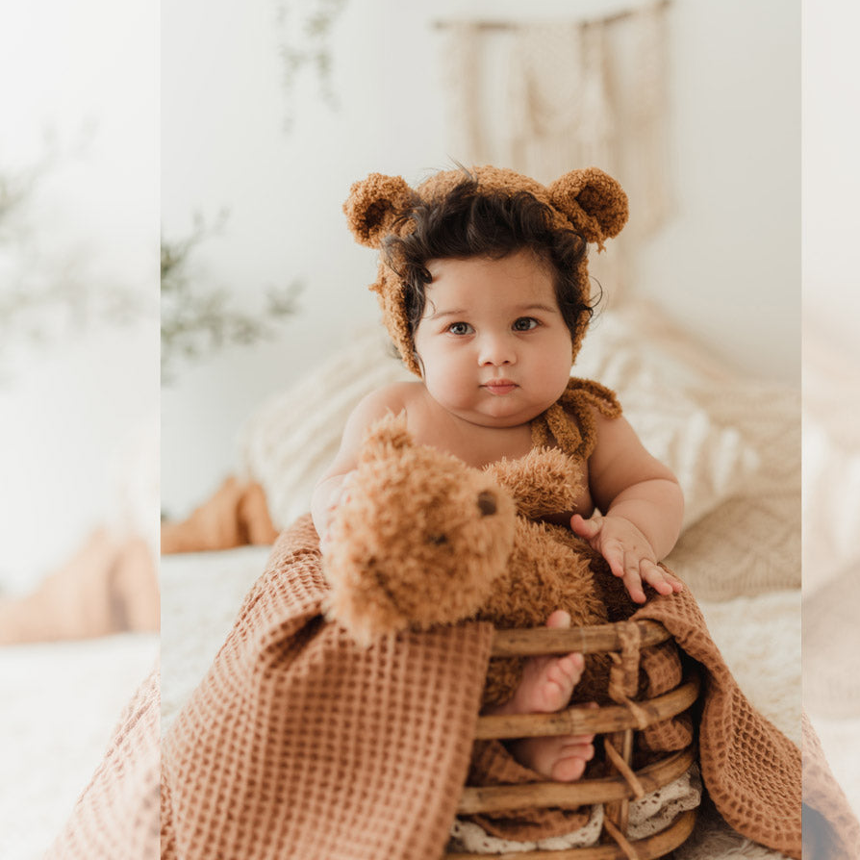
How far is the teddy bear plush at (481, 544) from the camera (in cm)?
61.6
